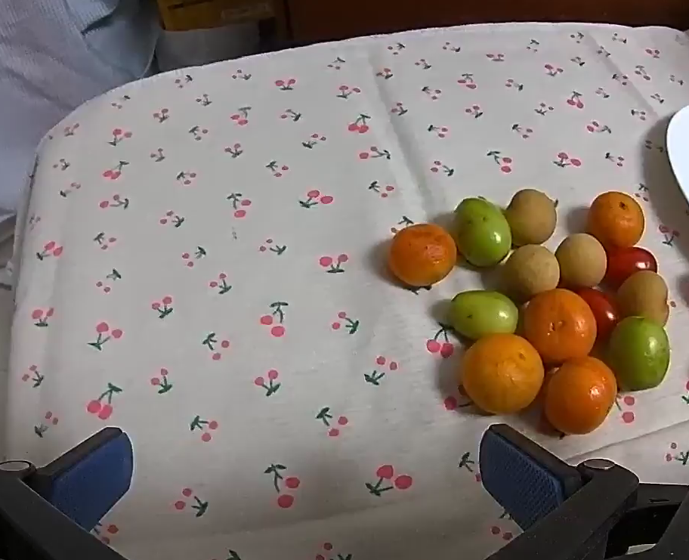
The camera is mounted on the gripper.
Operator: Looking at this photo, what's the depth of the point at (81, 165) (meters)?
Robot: 0.331 m.
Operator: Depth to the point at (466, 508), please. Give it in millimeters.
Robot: It's 206 mm away.
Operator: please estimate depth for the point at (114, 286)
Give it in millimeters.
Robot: 274 mm.
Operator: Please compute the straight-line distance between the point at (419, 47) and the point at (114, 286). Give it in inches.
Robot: Straight line: 10.7 in.
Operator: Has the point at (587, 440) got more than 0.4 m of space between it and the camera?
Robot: Nope.
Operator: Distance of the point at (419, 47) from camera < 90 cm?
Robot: Yep.
